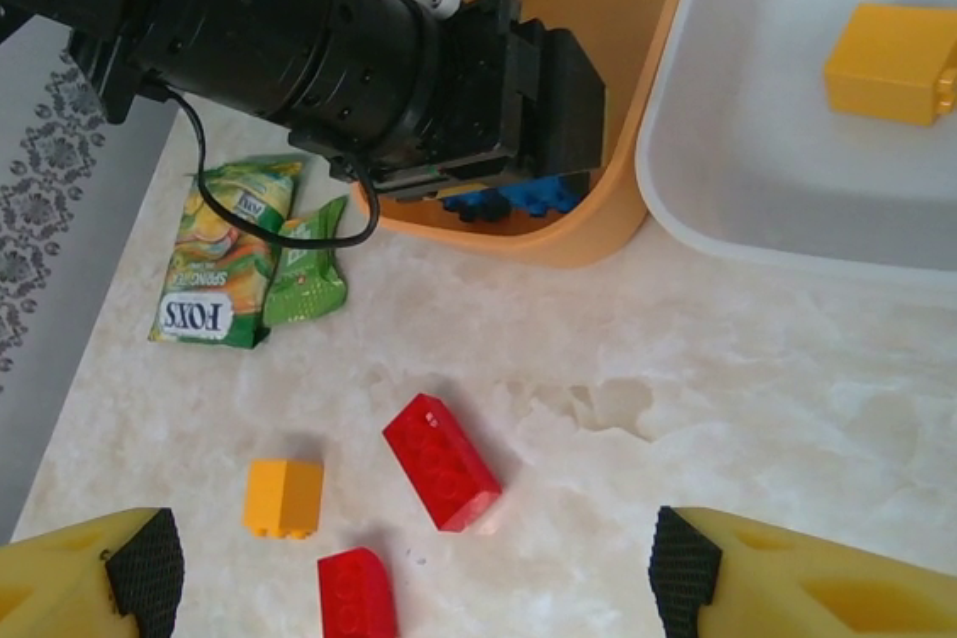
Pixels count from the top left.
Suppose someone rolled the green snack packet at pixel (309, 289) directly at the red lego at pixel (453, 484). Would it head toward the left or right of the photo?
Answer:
right
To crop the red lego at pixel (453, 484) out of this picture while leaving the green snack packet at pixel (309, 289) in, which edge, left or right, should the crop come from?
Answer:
right
